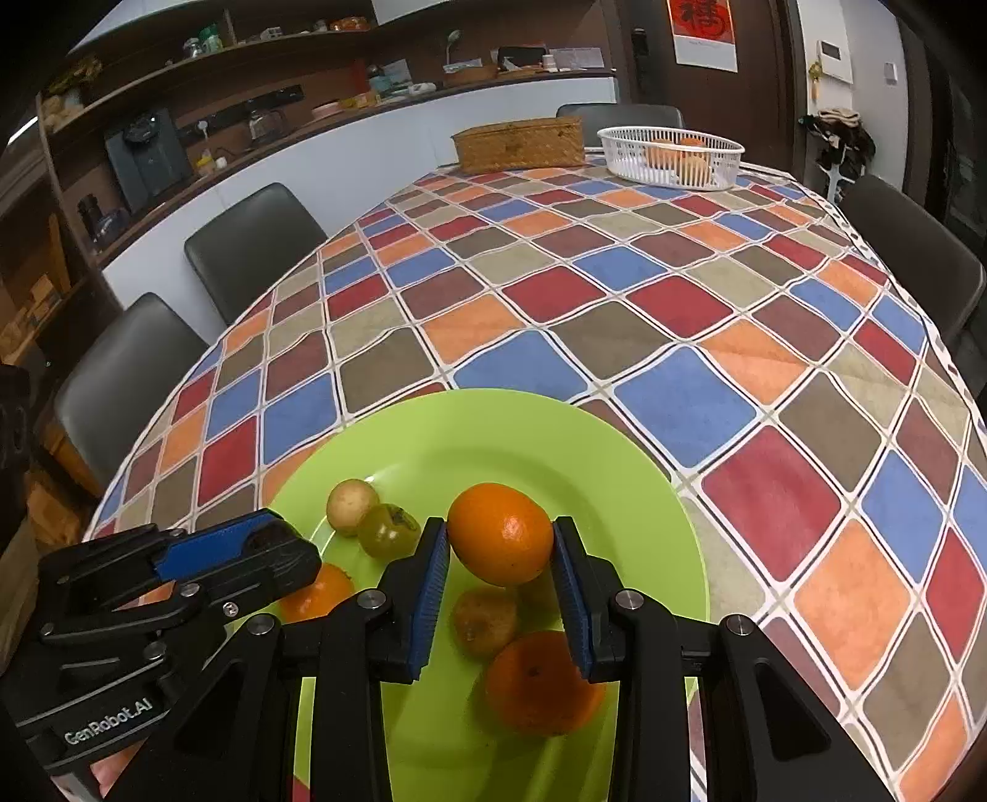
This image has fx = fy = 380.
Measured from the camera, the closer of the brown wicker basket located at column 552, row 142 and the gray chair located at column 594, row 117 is the brown wicker basket.
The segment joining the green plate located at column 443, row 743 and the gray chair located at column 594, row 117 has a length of 119.0 centimetres.
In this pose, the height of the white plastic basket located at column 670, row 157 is 7.6 centimetres.
